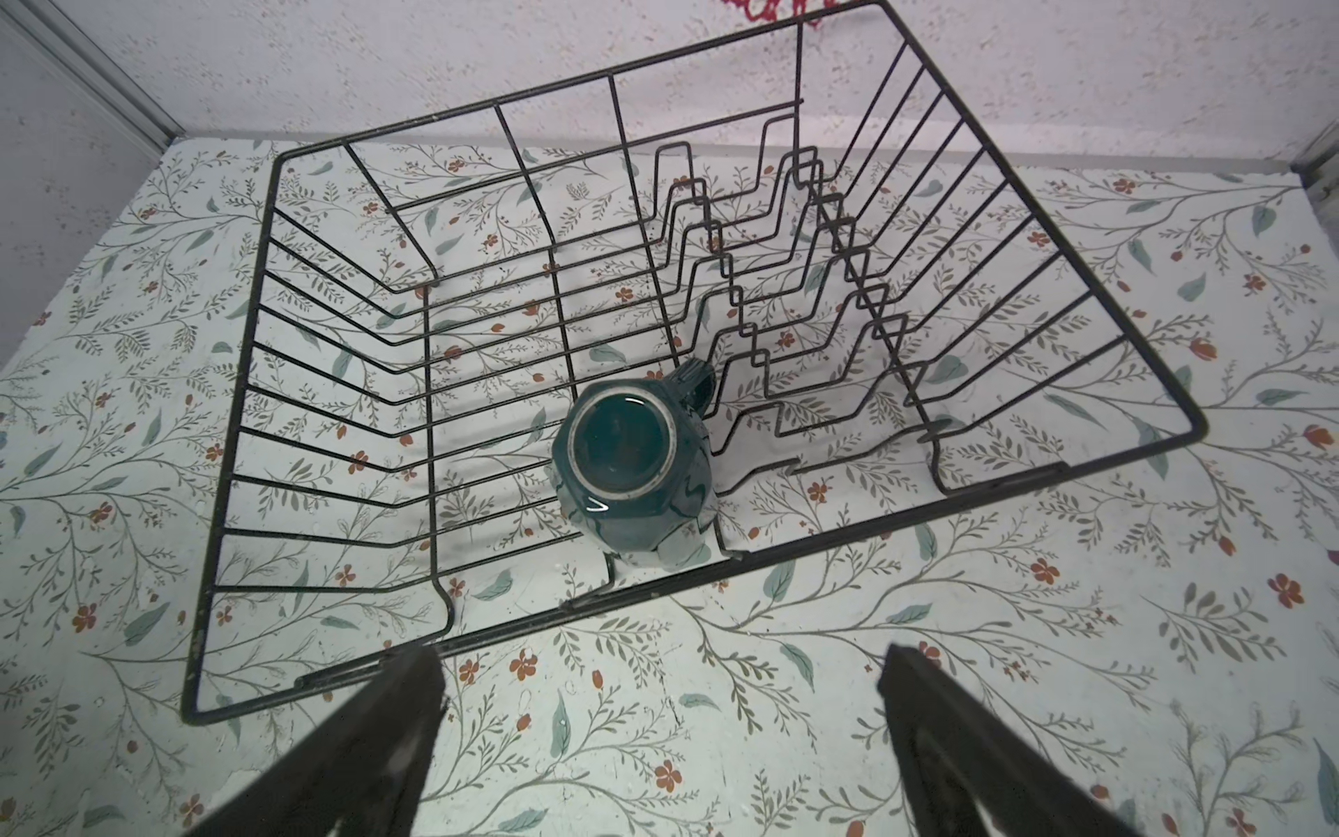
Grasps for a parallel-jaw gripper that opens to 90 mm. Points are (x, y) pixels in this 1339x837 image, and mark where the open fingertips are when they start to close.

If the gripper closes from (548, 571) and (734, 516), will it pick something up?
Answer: No

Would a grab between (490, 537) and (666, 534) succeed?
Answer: No

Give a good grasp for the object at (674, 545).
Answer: [[552, 524], [718, 423]]

